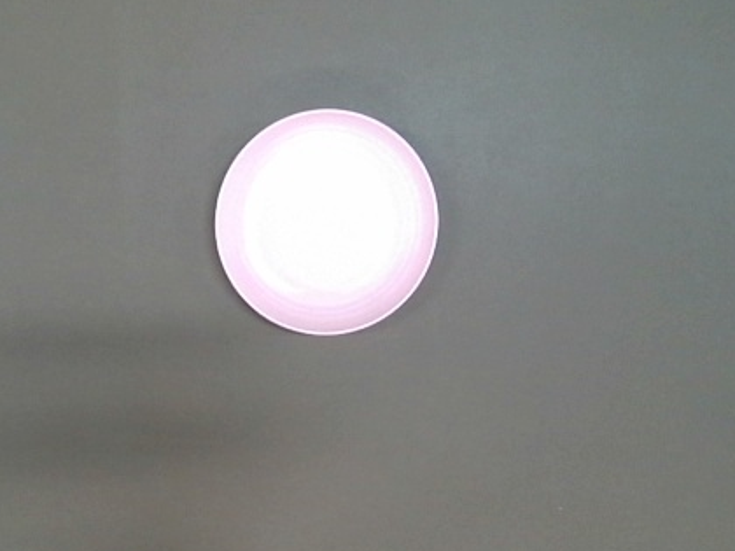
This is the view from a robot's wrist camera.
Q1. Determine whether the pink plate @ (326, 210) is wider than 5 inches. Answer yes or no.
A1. yes

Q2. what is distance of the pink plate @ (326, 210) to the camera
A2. 24.1 inches

